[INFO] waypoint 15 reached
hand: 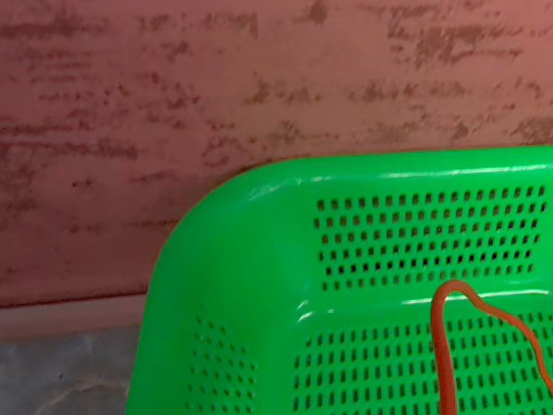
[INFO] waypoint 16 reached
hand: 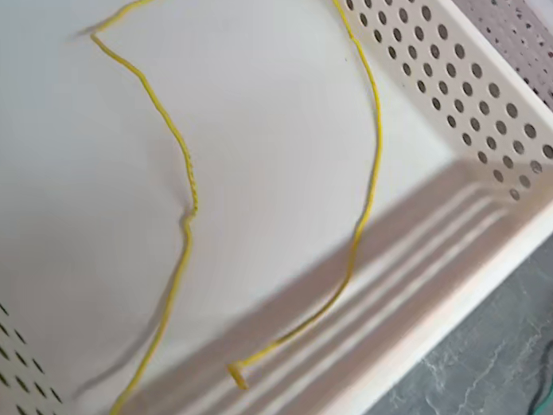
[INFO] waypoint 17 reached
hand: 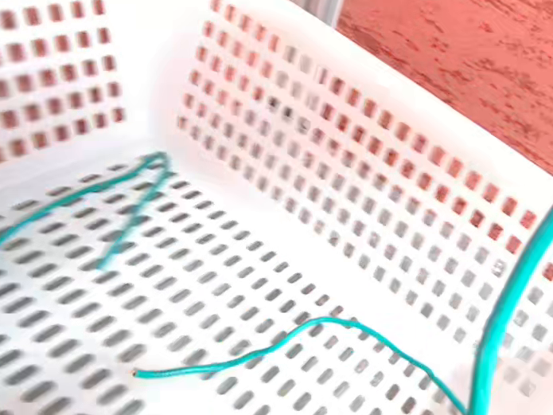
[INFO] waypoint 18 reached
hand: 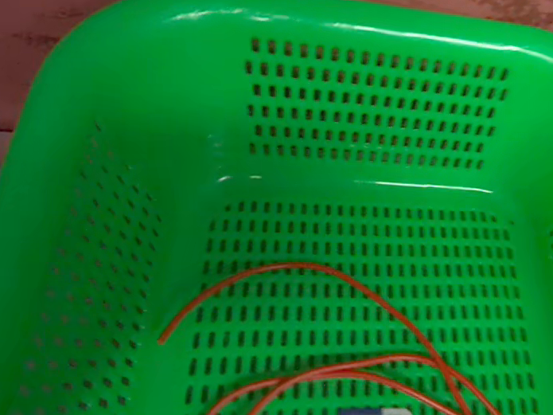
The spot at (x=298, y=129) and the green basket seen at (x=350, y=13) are 68mm apart.
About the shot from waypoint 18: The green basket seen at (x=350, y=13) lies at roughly 252mm from the camera.
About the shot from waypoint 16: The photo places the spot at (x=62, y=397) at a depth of 274mm.
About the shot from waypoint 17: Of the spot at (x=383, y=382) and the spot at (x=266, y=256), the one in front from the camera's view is the spot at (x=383, y=382).
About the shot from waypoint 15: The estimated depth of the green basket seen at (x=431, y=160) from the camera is 277mm.
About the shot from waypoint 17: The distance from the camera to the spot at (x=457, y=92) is 455mm.
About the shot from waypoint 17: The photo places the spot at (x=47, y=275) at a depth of 295mm.
